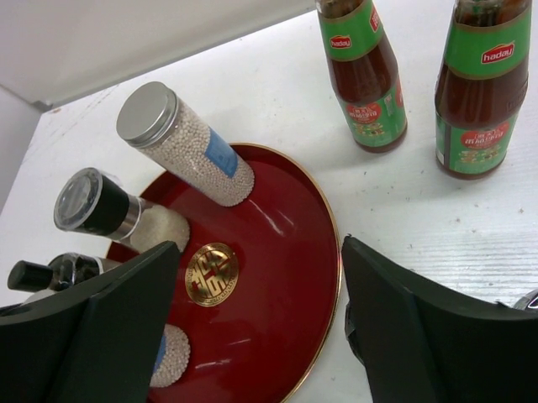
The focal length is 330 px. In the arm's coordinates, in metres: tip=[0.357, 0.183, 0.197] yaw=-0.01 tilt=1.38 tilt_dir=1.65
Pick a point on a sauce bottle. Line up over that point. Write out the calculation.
Sauce bottle: at (363, 66)
Going straight down, the gripper lands at: (354, 309)
Error right in the picture ≈ 0.057 m
Error up in the picture ≈ 0.143 m
Picture right, in the arm's axes = (cos(yaw), sin(yaw)) = (cos(-0.01), sin(-0.01)) = (1.000, -0.010)
Picture up, in the arm's axes = (-sin(yaw), cos(yaw)) = (0.010, 1.000)
Move = error right × picture right + error up × picture up = 0.057 × (1.000, -0.010) + 0.143 × (0.010, 1.000) = (0.058, 0.142) m
New position = tip + move = (0.357, 0.183) + (0.058, 0.142) = (0.415, 0.325) m
Distance to move = √(0.058² + 0.142²) = 0.153 m
Lined up before moving (within 0.02 m)? 0.153 ≥ 0.02, so no
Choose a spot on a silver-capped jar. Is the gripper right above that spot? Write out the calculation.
Silver-capped jar: at (155, 123)
Going straight down, the gripper lands at: (354, 309)
Error right in the picture ≈ -0.100 m
Error up in the picture ≈ 0.126 m
Picture right, in the arm's axes = (cos(yaw), sin(yaw)) = (cos(-0.01), sin(-0.01)) = (1.000, -0.010)
Picture up, in the arm's axes = (-sin(yaw), cos(yaw)) = (0.010, 1.000)
Move = error right × picture right + error up × picture up = -0.100 × (1.000, -0.010) + 0.126 × (0.010, 1.000) = (-0.099, 0.127) m
New position = tip + move = (0.357, 0.183) + (-0.099, 0.127) = (0.258, 0.310) m
Distance to move = √((-0.099)² + 0.127²) = 0.161 m
Lined up (within 0.02 m)? 0.161 ≥ 0.02, so no
